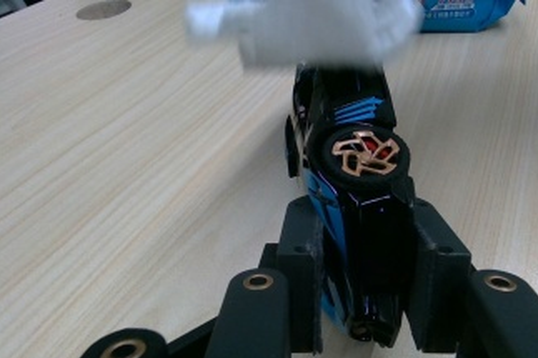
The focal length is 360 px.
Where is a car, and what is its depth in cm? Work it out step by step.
Pixel: (347, 154)
Opposite edges: (315, 208), (413, 198)
Apparent size = √((413 - 315)² + (208 - 198)²) = 99 px
True size ≈ 2.4 cm
Distance from the camera = focal length × true size / apparent size = 360 × 2.4 / 99 = 8.7 cm
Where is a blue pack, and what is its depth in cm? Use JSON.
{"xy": [460, 20], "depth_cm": 26.2}
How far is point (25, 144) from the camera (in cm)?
20.6
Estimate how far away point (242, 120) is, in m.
0.210
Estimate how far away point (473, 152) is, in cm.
18.3
